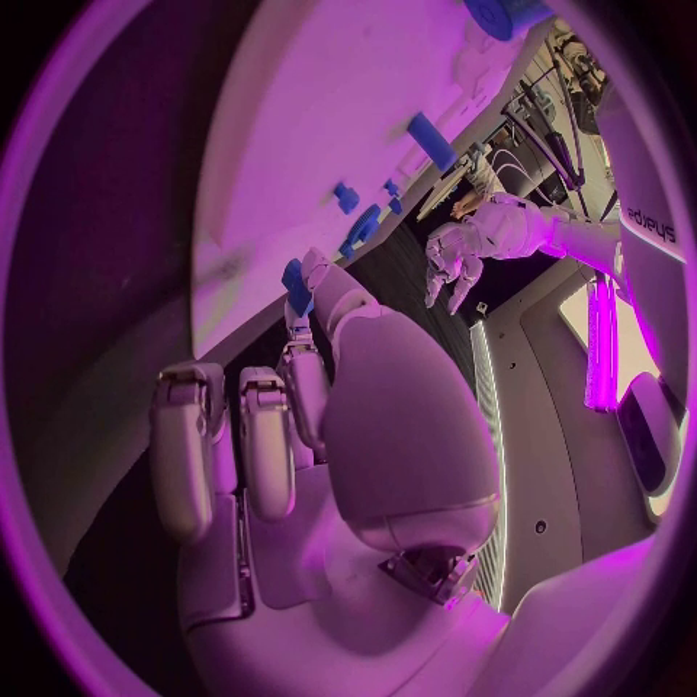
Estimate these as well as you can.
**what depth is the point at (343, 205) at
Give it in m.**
0.113 meters

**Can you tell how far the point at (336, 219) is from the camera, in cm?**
17.5 centimeters

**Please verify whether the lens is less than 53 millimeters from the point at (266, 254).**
no

